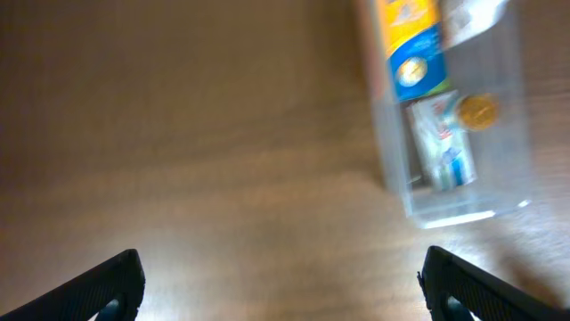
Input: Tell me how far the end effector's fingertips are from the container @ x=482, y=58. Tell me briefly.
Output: The container lies roughly 43.3cm from the fingertips.
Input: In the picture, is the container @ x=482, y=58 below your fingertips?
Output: No.
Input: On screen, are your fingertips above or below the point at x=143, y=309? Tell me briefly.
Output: In the image, the fingertips are above the point at x=143, y=309.
